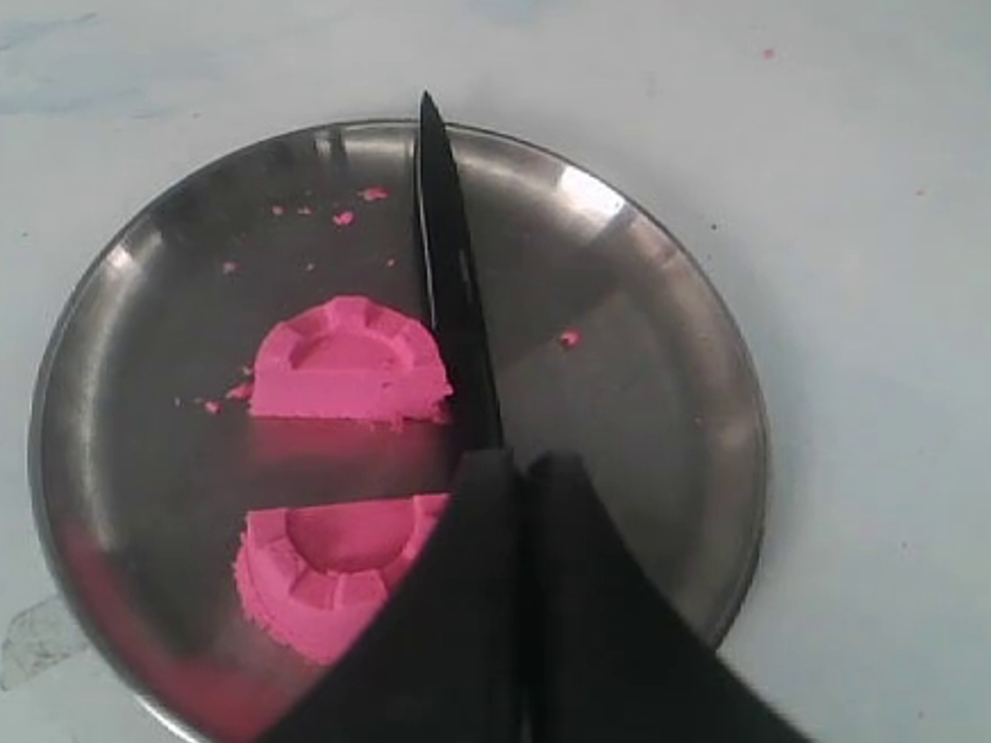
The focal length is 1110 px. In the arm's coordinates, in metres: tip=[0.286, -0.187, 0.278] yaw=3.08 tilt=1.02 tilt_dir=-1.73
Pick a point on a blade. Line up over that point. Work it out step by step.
Blade: at (455, 307)
Going straight down, the gripper lands: below the image
Gap right in the image ~ 0.017 m
Gap up in the image ~ 0.197 m
Image right, in the arm's axes = (cos(yaw), sin(yaw)) = (cos(3.08), sin(3.08)) = (-0.998, 0.062)
Image up, in the arm's axes = (-sin(yaw), cos(yaw)) = (-0.062, -0.998)
Move = gap right * image right + gap up * image up = 0.017 * (-0.998, 0.062) + 0.197 * (-0.062, -0.998) = (-0.029, -0.196) m
New position = tip + move = (0.286, -0.187) + (-0.029, -0.196) = (0.257, -0.383) m
Length of the move = sqrt((-0.029)**2 + (-0.196)**2) = 0.198 m
Already lined up (within 0.02 m)? 0.198 >= 0.02, so no
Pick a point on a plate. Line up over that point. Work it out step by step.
Plate: at (621, 364)
Going straight down, the gripper lands: below the image
Gap right in the image ~ 0.085 m
Gap up in the image ~ 0.182 m
Image right, in the arm's axes = (cos(yaw), sin(yaw)) = (cos(3.08), sin(3.08)) = (-0.998, 0.062)
Image up, in the arm's axes = (-sin(yaw), cos(yaw)) = (-0.062, -0.998)
Move = gap right * image right + gap up * image up = 0.085 * (-0.998, 0.062) + 0.182 * (-0.062, -0.998) = (-0.096, -0.176) m
New position = tip + move = (0.286, -0.187) + (-0.096, -0.176) = (0.190, -0.363) m
Length of the move = sqrt((-0.096)**2 + (-0.176)**2) = 0.200 m
Already lined up (within 0.02 m)? 0.200 >= 0.02, so no
